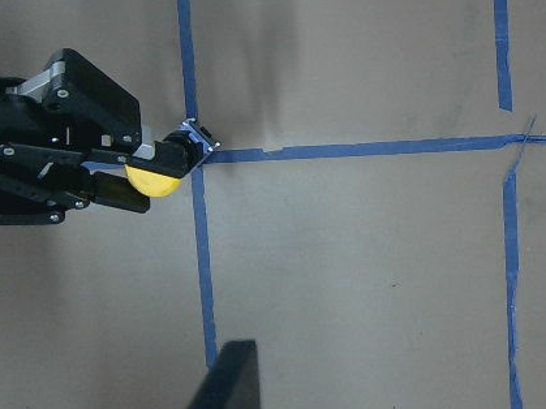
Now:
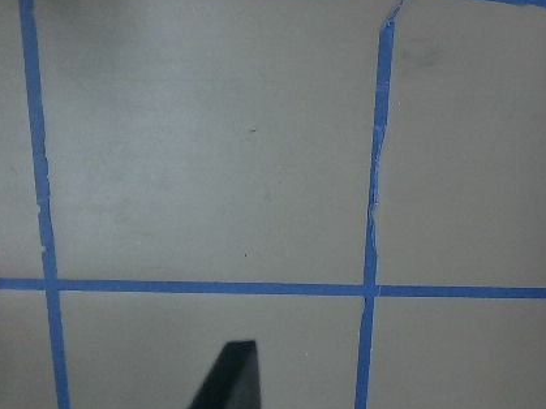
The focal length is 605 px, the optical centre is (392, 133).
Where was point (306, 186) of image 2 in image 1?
[447, 336]
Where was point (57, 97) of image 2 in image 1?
[223, 268]
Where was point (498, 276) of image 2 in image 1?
out of view
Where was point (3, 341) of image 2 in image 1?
out of view
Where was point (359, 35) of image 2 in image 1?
[483, 189]
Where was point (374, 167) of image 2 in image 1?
[511, 313]
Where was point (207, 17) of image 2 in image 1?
[347, 186]
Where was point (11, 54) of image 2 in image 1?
[185, 233]
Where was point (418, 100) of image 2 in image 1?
out of view
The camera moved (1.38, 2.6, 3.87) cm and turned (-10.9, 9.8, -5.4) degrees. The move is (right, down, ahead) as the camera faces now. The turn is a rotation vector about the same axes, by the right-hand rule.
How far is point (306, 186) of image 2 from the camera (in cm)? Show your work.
Match in image 1: (447, 336)
Lens distortion: small
Without the rotation = (447, 336) rotated by (10.9, -9.8, 5.4) degrees = (330, 214)
Shift in y = 214 - 186 = 28 px
Pixels from centre = 214 - 133 = 81 px
Depth = (focal length * move down - pixels from centre * move ahead) / shift = (605 * 2.6 - 81 * 3.87) / 28 = (1573 - 313.47) / 28 = 1259.53 / 28 = 45.0 cm
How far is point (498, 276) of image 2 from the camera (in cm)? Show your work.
Match in image 1: out of view, so can't triangulate
Depth by eye ~ 48.7 cm
